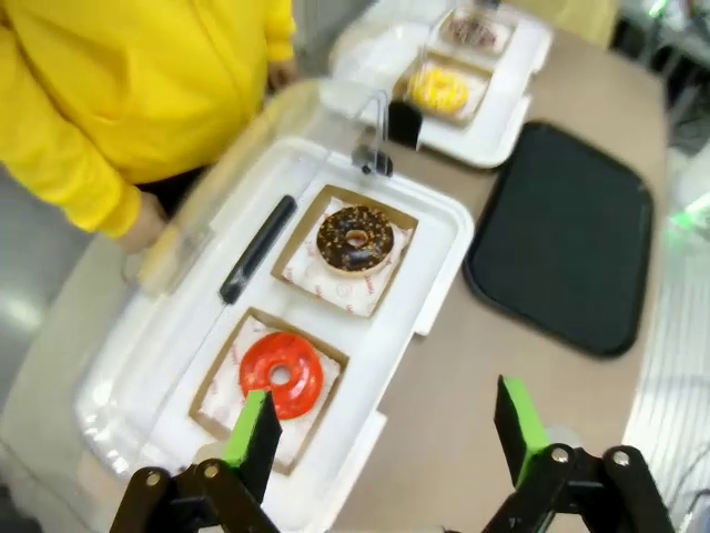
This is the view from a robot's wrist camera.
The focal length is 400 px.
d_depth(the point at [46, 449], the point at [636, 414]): 578mm.
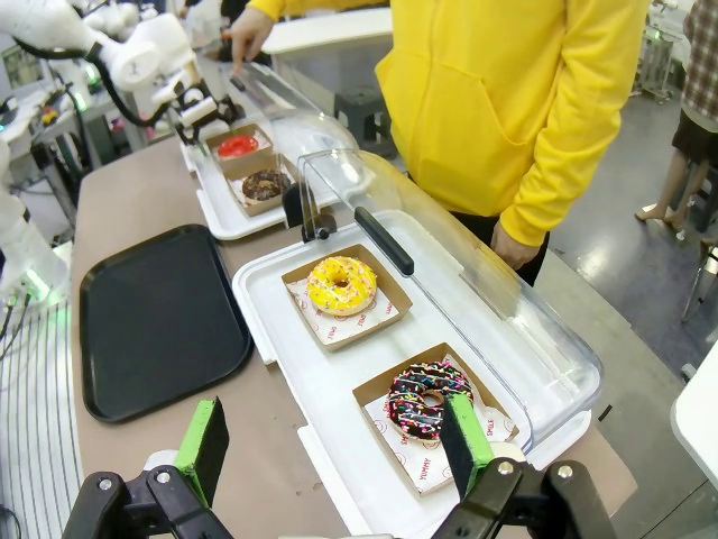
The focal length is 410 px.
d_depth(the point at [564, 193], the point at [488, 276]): 101mm.
